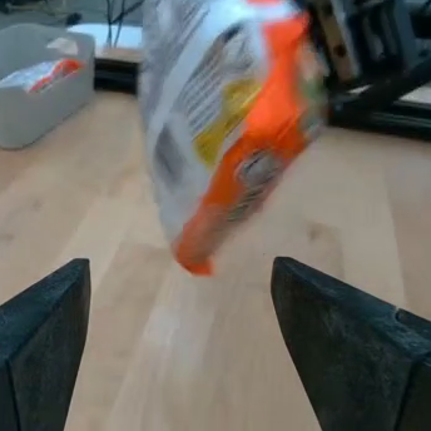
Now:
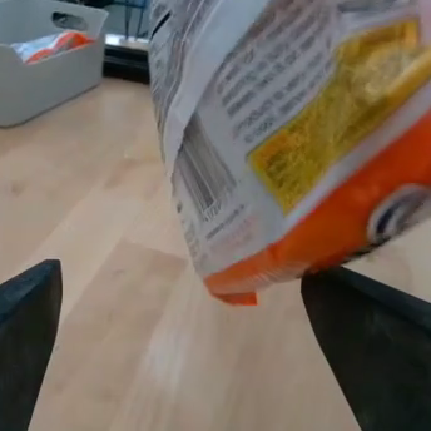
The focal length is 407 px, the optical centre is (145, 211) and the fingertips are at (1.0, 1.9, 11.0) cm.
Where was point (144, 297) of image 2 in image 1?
[144, 283]
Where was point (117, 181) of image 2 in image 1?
[117, 188]
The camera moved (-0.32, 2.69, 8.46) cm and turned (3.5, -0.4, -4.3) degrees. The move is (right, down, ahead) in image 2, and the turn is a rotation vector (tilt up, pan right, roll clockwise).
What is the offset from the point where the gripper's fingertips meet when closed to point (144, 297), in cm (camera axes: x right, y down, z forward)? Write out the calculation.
Same point in image 1: (144, 283)
Lens distortion: small, but the point shifts too little to triangulate reliably
Estimated depth ~ 23.9 cm
Right of the camera = (x - centre x) * depth / focal length = (144 - 145) * 23.9 / 407 = -0.1 cm
Down from the camera = (y - centre y) * depth / focal length = (297 - 211) * 23.9 / 407 = 5.1 cm
Offset = (right, down, depth) - fingertips = (-0.1, 5.1, 23.9) - (1.0, 1.9, 11.0) = (-1.1, 3.2, 12.9) cm
Between the fingers? no
